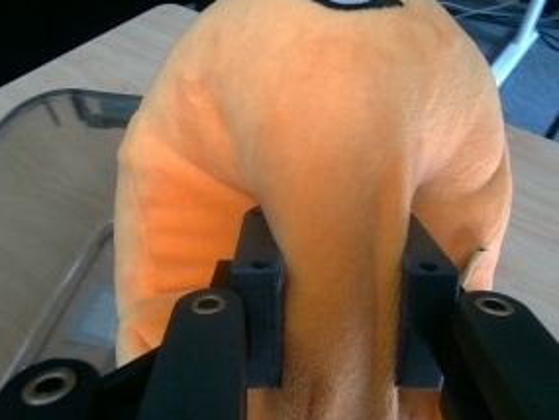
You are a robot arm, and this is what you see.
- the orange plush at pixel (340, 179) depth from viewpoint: 83 mm
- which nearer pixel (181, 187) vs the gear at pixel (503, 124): not in this picture
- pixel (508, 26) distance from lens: 1814 mm
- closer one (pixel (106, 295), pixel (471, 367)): pixel (471, 367)
